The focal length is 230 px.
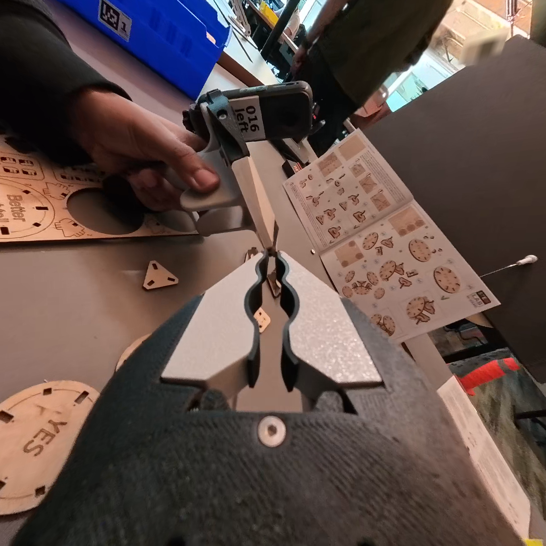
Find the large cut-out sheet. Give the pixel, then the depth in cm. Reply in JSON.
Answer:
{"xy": [74, 212], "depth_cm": 18.2}

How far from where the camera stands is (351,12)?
1.015 metres

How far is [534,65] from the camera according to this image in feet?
1.152

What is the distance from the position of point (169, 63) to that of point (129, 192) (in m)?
0.314

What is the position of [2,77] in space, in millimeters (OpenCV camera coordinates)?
(-187, -135, 158)

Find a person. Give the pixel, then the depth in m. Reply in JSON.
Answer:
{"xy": [369, 44], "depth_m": 1.044}

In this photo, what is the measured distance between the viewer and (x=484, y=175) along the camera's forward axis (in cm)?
34.0

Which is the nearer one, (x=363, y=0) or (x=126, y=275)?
(x=126, y=275)

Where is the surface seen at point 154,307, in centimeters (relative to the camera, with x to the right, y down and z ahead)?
(-9.5, 2.8, 18.4)

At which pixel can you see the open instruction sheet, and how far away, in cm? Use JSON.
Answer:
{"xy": [383, 236], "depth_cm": 36.3}

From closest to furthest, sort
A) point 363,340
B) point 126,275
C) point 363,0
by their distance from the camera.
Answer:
point 363,340, point 126,275, point 363,0

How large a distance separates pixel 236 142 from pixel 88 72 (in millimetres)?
129

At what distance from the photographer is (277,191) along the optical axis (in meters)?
0.445

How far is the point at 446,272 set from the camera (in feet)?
1.037

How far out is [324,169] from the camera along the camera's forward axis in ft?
1.433

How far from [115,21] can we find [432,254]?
570mm

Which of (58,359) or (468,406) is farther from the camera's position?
(468,406)

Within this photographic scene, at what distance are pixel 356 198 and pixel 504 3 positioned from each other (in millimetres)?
6159

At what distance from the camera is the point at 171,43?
0.354 m

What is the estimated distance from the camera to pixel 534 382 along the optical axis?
429.2cm
